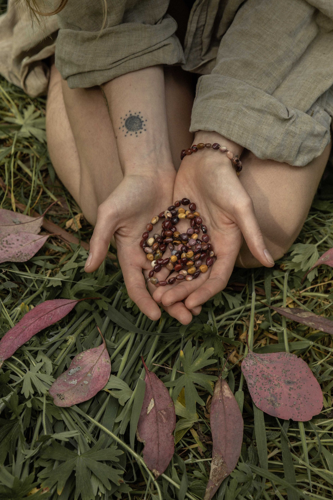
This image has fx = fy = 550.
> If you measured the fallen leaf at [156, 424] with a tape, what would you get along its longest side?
0.111 m or so.
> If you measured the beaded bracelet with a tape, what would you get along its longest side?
0.068 m or so.
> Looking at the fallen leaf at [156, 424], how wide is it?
I'd estimate 0.035 m.
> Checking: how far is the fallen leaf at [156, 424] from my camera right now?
It's about 0.525 m away.
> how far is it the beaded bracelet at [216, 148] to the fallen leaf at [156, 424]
Best guess: 0.302 m.
